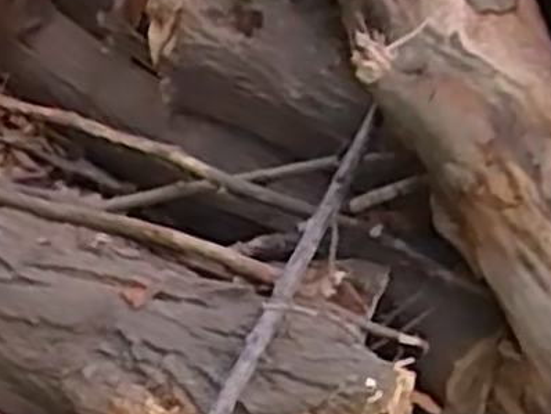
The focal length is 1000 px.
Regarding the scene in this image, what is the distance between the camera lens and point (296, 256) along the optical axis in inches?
33.50

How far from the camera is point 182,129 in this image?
118.9 cm

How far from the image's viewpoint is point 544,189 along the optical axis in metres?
0.778

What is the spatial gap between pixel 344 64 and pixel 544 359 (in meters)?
0.408

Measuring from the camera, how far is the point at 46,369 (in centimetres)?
83.4

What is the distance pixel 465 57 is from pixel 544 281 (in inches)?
7.94

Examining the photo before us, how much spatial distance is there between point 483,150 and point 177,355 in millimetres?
289

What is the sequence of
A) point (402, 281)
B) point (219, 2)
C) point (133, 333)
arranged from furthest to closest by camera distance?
point (219, 2)
point (402, 281)
point (133, 333)

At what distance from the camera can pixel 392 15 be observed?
2.951ft

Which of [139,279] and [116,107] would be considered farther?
[116,107]

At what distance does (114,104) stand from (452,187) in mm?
533

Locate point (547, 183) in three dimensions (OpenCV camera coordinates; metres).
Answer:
(0.207, -0.018, 0.777)

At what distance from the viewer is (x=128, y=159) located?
1254 mm

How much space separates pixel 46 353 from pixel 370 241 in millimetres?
311

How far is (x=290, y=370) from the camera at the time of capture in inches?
30.18

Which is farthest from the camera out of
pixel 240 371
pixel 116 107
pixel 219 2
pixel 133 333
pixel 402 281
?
pixel 116 107

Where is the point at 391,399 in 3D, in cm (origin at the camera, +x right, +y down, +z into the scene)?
(8.5, 14.2, 74.3)

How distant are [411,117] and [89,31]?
2.095 feet

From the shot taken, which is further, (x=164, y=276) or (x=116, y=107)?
(x=116, y=107)

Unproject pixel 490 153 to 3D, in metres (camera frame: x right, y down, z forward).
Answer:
(0.168, -0.042, 0.794)

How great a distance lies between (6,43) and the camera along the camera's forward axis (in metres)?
1.268

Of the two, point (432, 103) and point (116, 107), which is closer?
point (432, 103)

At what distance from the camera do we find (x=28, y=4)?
1291mm
